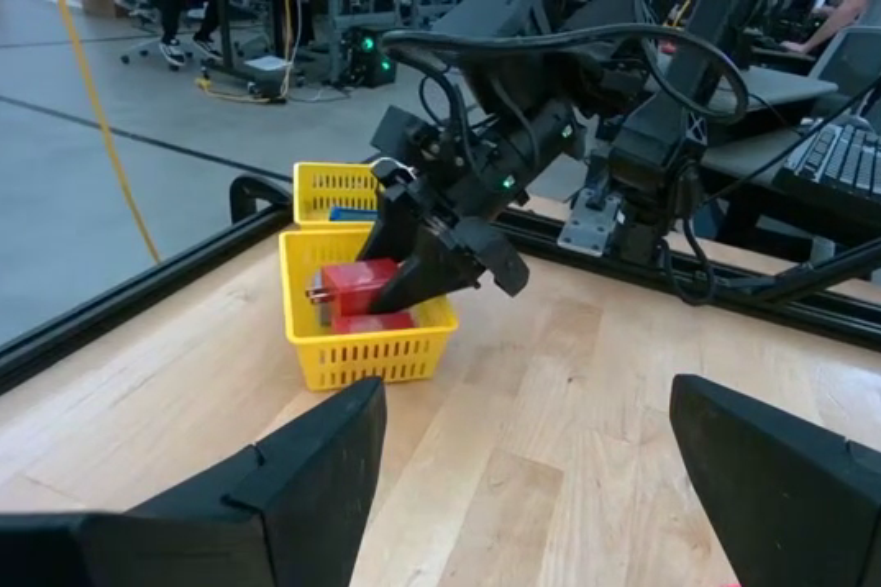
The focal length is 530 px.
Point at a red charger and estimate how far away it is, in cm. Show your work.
Position in the image: (353, 281)
Endpoints: (307, 295), (382, 286)
Span in the image = √((382 − 307)² + (295 − 286)²) = 76 px
Real span ≈ 5.8 cm
Distance = focal length × real span / span in the image = 530 × 5.8 / 76 = 40.4 cm
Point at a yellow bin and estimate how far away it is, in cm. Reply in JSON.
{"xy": [397, 354], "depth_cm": 36.4}
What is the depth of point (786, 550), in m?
0.073
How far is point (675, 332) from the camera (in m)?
0.502
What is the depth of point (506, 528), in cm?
30.4
